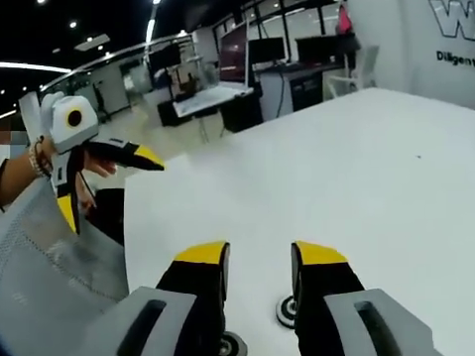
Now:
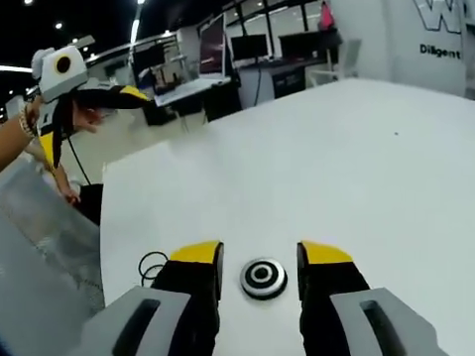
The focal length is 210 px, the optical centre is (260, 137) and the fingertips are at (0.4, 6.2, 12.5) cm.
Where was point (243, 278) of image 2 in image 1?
[279, 310]
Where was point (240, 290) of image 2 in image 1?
[273, 319]
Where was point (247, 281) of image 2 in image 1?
[283, 313]
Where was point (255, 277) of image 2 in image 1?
[290, 310]
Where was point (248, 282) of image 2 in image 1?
[284, 314]
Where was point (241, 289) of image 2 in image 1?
[276, 319]
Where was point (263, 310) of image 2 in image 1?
[290, 335]
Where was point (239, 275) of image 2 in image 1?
[274, 306]
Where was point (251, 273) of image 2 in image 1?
[286, 306]
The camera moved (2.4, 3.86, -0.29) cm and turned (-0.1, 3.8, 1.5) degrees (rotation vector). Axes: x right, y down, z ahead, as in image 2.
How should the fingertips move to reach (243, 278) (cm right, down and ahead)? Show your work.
In image 1: (279, 310)
Lens distortion: too large to triangulate
Depth ≈ 16.1 cm
Right of the camera ≈ -1.6 cm
Down from the camera ≈ 12.8 cm
Offset = (right, down, depth) - fingertips = (-1.6, 12.8, 16.1) - (0.4, 6.2, 12.5) = (-2.0, 6.6, 3.6) cm
Would closing now pinch that exact spot? no
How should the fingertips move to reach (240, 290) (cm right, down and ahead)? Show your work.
In image 1: (273, 319)
Lens distortion: too large to triangulate
Depth ≈ 16.5 cm
Right of the camera ≈ -2.0 cm
Down from the camera ≈ 14.8 cm
Offset = (right, down, depth) - fingertips = (-2.0, 14.8, 16.5) - (0.4, 6.2, 12.5) = (-2.4, 8.6, 4.0) cm
Would closing now pinch that exact spot? no
